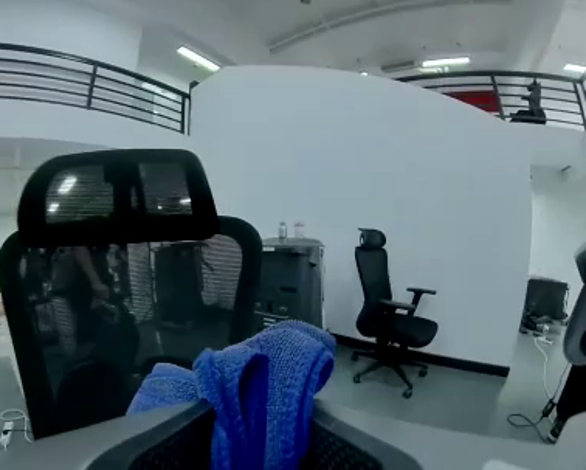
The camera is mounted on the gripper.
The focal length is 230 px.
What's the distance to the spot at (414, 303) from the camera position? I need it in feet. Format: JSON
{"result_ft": 6.0}

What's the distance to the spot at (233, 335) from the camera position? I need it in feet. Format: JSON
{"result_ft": 1.3}

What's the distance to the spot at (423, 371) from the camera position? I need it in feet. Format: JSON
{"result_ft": 5.3}

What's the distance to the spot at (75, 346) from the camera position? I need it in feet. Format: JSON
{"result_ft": 0.8}

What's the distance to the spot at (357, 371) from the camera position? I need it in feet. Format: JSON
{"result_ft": 5.6}

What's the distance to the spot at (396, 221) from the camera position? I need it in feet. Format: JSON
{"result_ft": 6.8}

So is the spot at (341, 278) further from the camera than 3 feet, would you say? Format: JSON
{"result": true}

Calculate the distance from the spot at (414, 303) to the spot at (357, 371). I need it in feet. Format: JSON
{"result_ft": 2.4}

